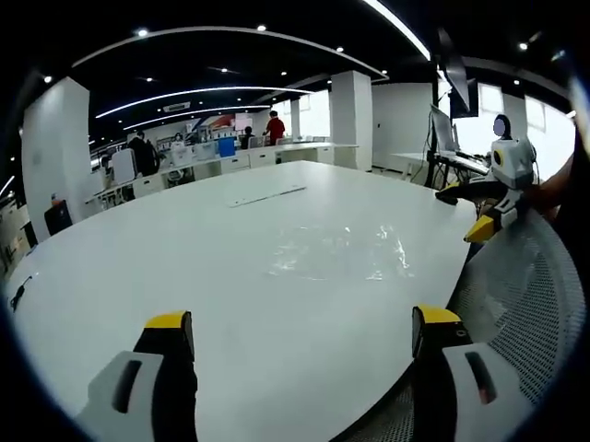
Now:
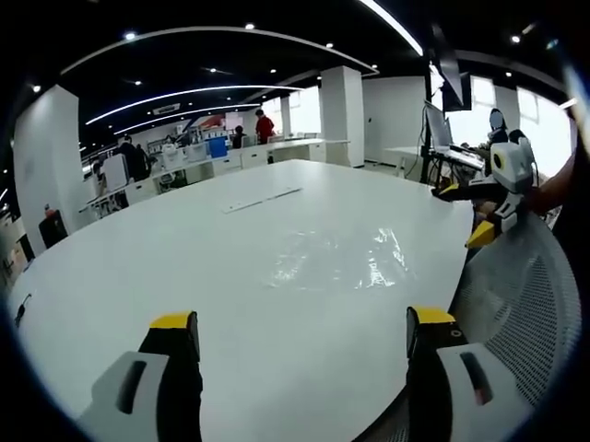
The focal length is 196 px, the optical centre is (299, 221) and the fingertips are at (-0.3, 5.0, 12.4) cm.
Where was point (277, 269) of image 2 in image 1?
[277, 260]
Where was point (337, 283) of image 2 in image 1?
[338, 277]
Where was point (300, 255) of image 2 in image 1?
[301, 247]
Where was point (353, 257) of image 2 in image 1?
[354, 252]
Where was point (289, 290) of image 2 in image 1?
[289, 282]
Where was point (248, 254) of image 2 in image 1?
[250, 245]
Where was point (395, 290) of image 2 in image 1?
[396, 287]
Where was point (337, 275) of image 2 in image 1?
[338, 269]
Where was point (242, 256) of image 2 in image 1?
[245, 246]
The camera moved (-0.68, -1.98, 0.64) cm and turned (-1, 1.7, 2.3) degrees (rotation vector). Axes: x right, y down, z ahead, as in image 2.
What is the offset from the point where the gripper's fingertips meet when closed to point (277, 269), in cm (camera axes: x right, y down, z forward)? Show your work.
Same point in image 1: (277, 260)
Lens distortion: too large to triangulate
Estimated depth ≈ 32.8 cm
Right of the camera ≈ -3.9 cm
Down from the camera ≈ 8.3 cm
From the fingertips = (right, down, depth) - fingertips = (-3.9, 8.3, 32.8) - (-0.3, 5.0, 12.4) = (-3.6, 3.3, 20.4) cm
Would closing now pinch that exact spot? no
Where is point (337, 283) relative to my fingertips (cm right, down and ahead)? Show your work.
Same point in image 1: (338, 277)
Lens distortion: too large to triangulate
Estimated depth ≈ 29.0 cm
Right of the camera ≈ 5.9 cm
Down from the camera ≈ 9.6 cm
From the fingertips = (right, down, depth) - fingertips = (5.9, 9.6, 29.0) - (-0.3, 5.0, 12.4) = (6.2, 4.6, 16.6) cm
Would closing now pinch that exact spot? no
